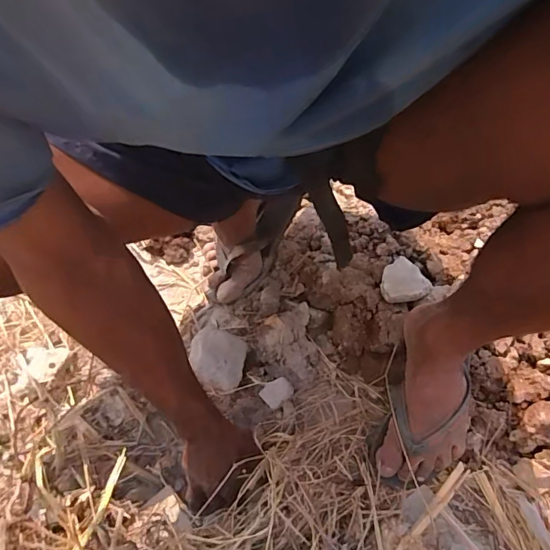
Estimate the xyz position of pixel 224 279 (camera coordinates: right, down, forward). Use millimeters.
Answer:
(-72, 14, 727)

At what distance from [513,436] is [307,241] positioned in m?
0.414

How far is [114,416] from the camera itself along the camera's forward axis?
66.2cm

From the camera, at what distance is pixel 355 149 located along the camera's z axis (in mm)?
416

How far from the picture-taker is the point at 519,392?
21.87 inches

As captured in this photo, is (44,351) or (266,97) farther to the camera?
(44,351)

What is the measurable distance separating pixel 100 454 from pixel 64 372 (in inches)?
5.99

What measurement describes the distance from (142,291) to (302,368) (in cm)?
28.2

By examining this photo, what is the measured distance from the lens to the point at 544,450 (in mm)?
527

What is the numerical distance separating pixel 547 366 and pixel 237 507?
0.445m

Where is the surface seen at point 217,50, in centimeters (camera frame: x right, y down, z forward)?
(-2.3, -9.4, 22.6)

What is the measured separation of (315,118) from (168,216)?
1.382 ft

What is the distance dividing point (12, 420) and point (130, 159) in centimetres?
42.5

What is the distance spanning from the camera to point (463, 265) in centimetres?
68.1

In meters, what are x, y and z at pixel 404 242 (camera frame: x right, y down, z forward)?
(0.202, -0.045, 0.714)

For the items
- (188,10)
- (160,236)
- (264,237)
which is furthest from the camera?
(160,236)

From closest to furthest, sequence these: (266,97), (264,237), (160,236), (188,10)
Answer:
1. (188,10)
2. (266,97)
3. (264,237)
4. (160,236)

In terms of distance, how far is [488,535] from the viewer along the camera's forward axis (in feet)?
1.671

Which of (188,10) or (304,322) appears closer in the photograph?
(188,10)

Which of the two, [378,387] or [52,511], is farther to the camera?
[378,387]

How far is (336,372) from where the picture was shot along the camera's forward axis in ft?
2.075

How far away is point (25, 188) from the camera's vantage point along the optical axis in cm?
30.5

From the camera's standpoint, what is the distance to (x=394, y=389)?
0.544m
